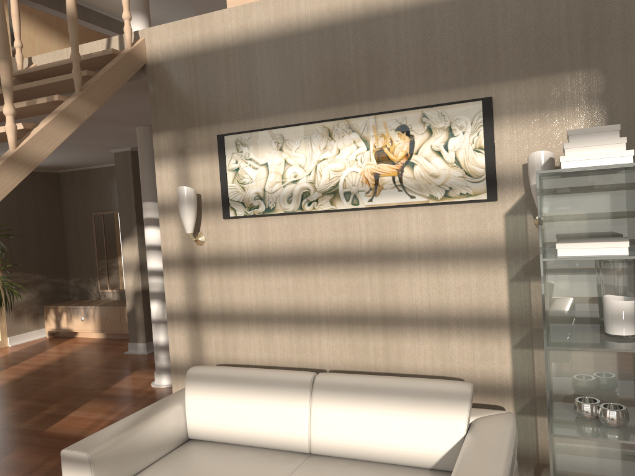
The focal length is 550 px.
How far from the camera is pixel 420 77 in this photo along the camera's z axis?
2721 mm

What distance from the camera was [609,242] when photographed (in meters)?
1.92

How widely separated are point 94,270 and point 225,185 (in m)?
5.69

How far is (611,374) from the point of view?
87.4 inches

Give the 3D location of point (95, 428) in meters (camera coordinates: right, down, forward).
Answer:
(-1.67, 1.43, 4.13)

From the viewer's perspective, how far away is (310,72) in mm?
2952

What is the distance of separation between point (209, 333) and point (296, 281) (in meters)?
0.68

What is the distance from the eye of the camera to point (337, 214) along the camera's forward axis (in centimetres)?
295

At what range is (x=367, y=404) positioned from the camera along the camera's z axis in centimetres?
245

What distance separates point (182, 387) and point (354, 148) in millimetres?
1833

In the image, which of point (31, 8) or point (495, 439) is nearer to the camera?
point (495, 439)

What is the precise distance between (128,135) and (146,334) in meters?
2.37

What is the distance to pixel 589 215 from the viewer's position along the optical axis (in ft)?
7.27

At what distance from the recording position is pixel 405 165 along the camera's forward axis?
9.08 ft

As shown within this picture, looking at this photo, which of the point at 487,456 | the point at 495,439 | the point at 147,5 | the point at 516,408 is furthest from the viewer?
the point at 147,5

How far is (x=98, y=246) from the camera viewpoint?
8.02 meters

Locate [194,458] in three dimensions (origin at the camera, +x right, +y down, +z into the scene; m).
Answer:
(-0.57, 1.03, 2.56)

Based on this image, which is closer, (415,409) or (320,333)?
(415,409)

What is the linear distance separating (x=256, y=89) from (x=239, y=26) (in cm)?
37

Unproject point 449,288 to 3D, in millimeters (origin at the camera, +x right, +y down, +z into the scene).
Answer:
(655, 251, 2735)

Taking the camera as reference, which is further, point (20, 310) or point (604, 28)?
point (20, 310)

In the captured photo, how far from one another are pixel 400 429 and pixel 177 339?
164cm

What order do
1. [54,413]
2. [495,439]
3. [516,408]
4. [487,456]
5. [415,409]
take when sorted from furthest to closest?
[54,413] → [516,408] → [415,409] → [495,439] → [487,456]
